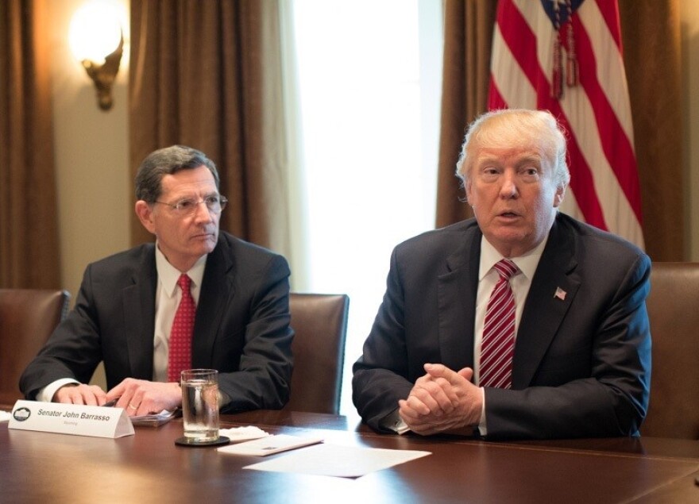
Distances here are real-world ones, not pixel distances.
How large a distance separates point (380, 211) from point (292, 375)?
1.68 m

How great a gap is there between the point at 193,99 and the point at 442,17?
127cm

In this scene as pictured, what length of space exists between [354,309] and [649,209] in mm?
1523

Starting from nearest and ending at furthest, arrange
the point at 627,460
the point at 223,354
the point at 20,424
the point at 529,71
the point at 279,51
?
1. the point at 627,460
2. the point at 20,424
3. the point at 223,354
4. the point at 529,71
5. the point at 279,51

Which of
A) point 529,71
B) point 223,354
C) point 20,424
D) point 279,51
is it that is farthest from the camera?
point 279,51

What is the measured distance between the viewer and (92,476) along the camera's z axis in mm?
1806

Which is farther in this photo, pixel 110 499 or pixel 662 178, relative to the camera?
pixel 662 178

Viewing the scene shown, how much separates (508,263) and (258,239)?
2.16m

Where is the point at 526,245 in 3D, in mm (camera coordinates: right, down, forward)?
(472, -17, 2594)

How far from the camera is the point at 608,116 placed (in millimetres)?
3482

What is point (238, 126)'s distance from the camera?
15.1 feet

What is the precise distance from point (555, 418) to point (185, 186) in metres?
1.57

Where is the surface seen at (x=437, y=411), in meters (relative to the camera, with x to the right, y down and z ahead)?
(0.19, 0.35, 2.13)

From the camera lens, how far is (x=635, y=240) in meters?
3.46

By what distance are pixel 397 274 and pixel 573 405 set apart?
0.71 meters

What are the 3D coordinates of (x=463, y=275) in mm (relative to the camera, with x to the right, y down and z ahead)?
(310, 63, 2639)

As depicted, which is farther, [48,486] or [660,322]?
[660,322]

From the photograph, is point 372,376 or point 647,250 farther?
point 647,250

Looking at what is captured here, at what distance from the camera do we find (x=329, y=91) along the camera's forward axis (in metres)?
4.70

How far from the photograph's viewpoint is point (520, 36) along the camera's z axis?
3.62 metres

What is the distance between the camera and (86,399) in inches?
104

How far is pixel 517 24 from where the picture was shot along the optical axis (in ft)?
11.9

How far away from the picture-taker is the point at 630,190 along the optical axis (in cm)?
347
